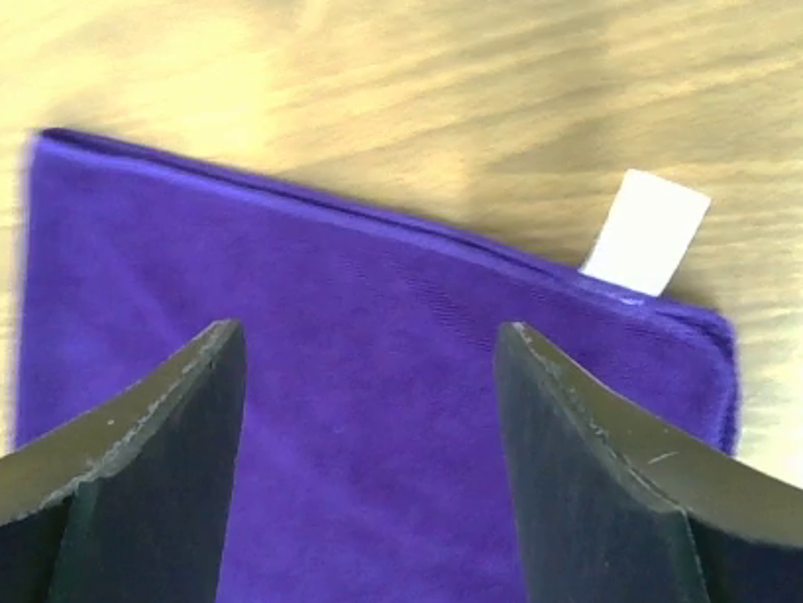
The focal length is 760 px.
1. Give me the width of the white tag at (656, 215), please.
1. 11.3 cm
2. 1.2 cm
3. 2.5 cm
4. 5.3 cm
3
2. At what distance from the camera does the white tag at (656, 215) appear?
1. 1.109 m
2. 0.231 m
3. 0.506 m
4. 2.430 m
2
